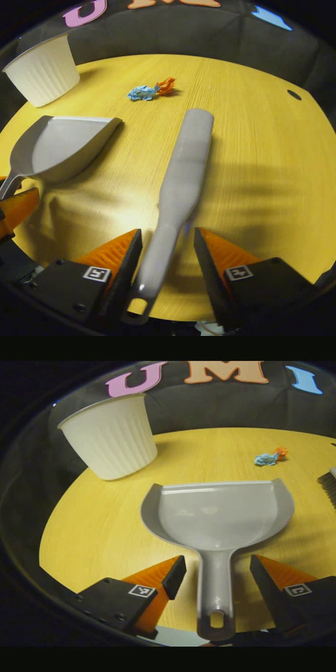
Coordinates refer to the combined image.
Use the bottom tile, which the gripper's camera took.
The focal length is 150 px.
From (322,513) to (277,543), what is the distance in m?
0.109

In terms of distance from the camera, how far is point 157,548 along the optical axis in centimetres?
19.8

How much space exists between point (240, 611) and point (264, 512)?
153 millimetres

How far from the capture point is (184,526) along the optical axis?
197mm

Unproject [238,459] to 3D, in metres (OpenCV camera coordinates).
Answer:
(0.151, -0.116, 0.288)

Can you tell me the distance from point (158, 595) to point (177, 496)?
0.173 meters

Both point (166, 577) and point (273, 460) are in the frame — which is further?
point (273, 460)

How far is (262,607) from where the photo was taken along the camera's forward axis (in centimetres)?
9.7

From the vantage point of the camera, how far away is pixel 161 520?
0.696ft

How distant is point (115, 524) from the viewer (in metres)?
0.255

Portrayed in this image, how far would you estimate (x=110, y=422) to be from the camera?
0.773 feet

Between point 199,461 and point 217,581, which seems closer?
point 217,581

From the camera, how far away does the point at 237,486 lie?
20.3 cm

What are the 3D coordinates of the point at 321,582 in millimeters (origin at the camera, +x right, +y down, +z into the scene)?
(85, 57, 39)

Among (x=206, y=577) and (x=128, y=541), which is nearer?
(x=206, y=577)

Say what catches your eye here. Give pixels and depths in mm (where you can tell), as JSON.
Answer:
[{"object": "white ribbed cup", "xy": [108, 443]}, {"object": "yellow wooden bench", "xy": [105, 523], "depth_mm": 268}]

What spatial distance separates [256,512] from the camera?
17.4cm

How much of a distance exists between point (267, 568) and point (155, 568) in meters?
0.092
